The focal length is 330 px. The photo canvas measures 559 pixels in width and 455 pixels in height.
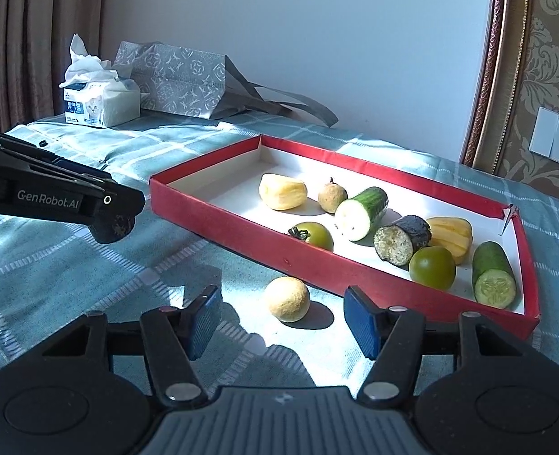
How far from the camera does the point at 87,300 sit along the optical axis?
0.627 feet

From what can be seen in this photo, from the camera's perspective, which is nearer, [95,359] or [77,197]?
[95,359]

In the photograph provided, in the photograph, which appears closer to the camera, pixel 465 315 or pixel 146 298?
pixel 465 315

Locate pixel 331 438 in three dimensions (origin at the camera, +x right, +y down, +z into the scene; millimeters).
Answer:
(8, 34, 47)

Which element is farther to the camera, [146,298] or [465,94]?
[465,94]

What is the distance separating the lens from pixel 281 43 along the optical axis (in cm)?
73.4

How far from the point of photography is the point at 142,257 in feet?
0.774

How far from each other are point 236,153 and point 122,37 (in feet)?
3.207

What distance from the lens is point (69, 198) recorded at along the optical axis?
0.423 feet

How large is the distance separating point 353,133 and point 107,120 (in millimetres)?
433

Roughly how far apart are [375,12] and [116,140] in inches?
22.75

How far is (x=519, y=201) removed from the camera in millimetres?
407

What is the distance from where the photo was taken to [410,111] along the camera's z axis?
656mm

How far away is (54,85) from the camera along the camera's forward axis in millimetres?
887

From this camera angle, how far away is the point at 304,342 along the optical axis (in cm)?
18.7

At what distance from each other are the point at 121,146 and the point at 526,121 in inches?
27.24

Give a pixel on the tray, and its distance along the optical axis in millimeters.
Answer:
[240, 222], 230 millimeters

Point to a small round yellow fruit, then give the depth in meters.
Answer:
(286,298), 0.193 meters

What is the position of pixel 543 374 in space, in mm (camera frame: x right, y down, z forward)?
(57, 33, 51)
